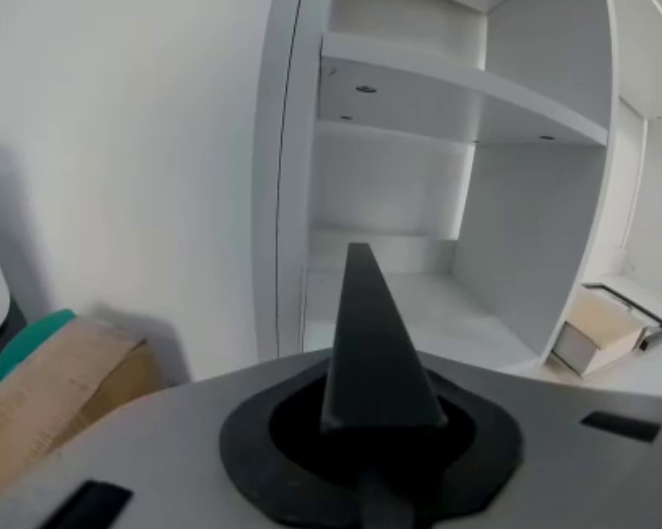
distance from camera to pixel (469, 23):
24.6 cm
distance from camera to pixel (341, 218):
39.1 cm
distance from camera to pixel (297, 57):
10.0 cm
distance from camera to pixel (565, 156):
16.9 cm
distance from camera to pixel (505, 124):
16.2 cm
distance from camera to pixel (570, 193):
17.2 cm
